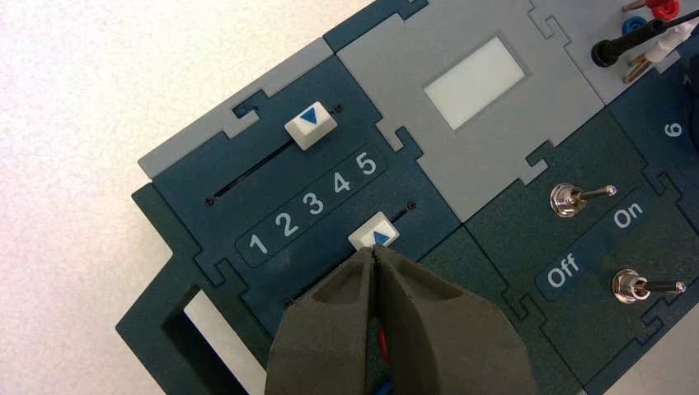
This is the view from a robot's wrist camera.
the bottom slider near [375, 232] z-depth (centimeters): 15.6
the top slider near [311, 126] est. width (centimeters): 1.9
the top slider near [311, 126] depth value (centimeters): 14.6
